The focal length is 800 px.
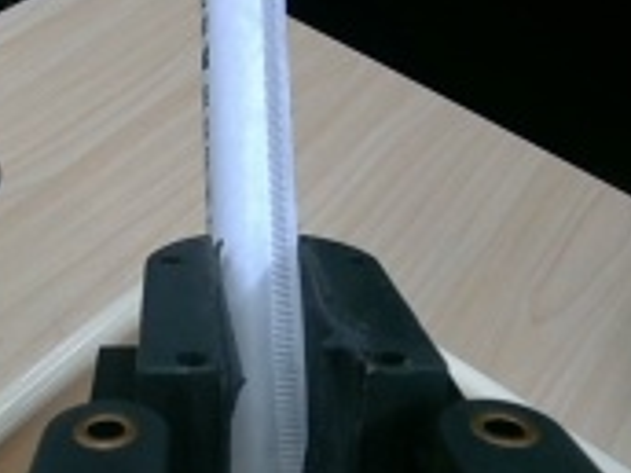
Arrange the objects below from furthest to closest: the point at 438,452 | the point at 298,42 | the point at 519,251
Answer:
the point at 298,42 > the point at 519,251 > the point at 438,452

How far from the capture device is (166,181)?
0.402 meters

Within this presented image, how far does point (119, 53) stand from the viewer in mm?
463

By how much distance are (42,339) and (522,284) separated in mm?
237

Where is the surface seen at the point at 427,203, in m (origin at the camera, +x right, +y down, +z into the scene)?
(0.058, -0.017, 0.439)

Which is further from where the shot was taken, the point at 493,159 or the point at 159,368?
the point at 493,159

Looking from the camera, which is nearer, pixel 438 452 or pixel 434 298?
pixel 438 452

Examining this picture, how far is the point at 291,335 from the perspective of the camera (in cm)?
9.6

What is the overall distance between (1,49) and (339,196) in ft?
0.695

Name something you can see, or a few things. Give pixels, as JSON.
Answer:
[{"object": "white strip", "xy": [251, 181]}]

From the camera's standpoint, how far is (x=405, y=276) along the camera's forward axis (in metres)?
0.398

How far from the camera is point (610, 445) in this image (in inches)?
14.32

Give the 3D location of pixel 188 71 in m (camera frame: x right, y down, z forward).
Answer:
(-0.076, -0.097, 0.468)

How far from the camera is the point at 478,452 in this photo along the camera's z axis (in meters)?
0.071

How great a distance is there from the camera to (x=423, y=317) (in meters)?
0.385

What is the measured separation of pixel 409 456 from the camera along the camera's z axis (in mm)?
80

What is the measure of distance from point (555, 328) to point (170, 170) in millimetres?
205

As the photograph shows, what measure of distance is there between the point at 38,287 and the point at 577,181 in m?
0.310
